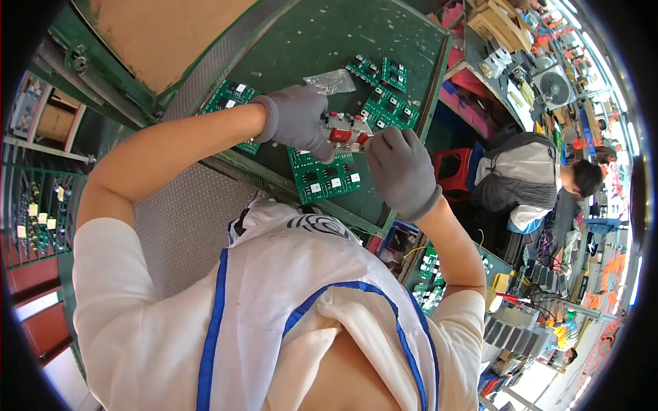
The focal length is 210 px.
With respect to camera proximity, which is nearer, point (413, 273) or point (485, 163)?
point (413, 273)

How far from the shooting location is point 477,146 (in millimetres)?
1027

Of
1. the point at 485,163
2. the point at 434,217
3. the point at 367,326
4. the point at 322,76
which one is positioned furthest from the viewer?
the point at 485,163

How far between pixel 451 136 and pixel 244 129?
1.898 meters

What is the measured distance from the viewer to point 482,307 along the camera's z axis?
23.6 centimetres

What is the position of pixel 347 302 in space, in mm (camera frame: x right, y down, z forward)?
(25, 98, 193)

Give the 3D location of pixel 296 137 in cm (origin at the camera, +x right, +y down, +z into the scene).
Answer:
(-2.8, -7.2, 22.3)

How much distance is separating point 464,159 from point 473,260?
1131mm

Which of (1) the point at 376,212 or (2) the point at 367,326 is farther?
(1) the point at 376,212

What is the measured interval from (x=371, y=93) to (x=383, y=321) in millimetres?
474

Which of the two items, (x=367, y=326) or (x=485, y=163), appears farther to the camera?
(x=485, y=163)

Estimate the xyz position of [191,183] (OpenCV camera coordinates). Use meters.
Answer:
(-0.860, -0.134, 1.210)

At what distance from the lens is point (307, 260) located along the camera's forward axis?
0.216 m

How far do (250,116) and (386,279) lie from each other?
0.782 feet

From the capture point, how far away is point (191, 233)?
1.234 metres

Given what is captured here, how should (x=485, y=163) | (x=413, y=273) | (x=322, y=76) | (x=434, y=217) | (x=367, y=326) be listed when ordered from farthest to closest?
1. (x=485, y=163)
2. (x=413, y=273)
3. (x=322, y=76)
4. (x=434, y=217)
5. (x=367, y=326)

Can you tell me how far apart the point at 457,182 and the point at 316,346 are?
1.350 meters

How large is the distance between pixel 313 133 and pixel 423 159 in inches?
5.21

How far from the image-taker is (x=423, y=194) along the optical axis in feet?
0.787

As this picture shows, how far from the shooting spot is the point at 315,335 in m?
0.143

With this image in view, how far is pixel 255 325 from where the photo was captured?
14.1cm

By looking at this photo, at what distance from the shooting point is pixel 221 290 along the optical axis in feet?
0.529

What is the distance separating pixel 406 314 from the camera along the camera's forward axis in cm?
19.6
